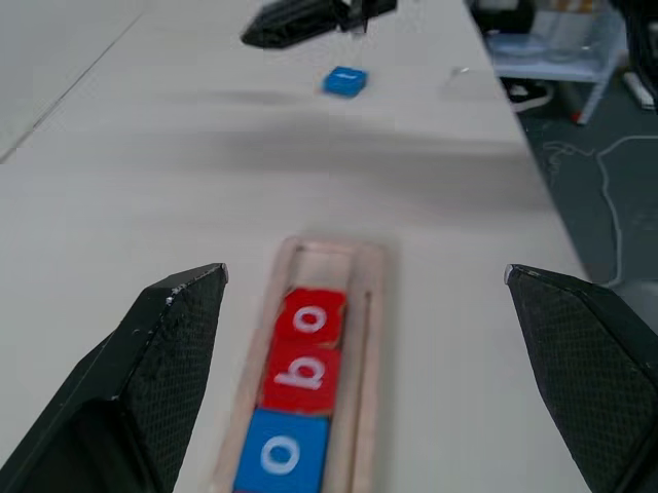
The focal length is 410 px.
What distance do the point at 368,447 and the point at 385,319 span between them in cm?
6.1

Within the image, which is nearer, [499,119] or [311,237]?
[311,237]

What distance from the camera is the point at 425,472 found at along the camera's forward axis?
157 mm

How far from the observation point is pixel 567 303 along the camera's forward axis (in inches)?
3.04

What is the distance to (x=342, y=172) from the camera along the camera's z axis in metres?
0.27

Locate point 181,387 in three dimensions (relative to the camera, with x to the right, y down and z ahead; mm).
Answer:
(-27, 25, 73)

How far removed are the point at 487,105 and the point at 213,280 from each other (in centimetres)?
32.0

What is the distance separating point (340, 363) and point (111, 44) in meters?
0.38

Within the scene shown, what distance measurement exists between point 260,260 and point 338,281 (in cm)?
4.5

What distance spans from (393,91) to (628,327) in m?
0.32

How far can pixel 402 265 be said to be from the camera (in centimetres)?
22.4

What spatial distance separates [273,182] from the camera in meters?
0.27

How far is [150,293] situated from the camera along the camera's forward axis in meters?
0.07

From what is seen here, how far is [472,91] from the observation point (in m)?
0.35

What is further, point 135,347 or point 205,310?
point 205,310

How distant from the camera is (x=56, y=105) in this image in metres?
0.31

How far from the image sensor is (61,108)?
0.31 metres

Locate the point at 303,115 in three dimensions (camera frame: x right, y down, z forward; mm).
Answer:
(-21, -104, 319)

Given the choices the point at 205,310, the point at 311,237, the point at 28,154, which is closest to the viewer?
the point at 205,310

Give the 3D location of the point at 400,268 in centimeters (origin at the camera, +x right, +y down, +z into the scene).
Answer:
(3.8, 1.1, 22.2)

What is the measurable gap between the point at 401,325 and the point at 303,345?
51 millimetres

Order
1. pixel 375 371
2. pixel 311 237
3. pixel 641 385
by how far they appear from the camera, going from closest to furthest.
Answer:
pixel 641 385, pixel 375 371, pixel 311 237

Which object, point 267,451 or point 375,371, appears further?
point 375,371
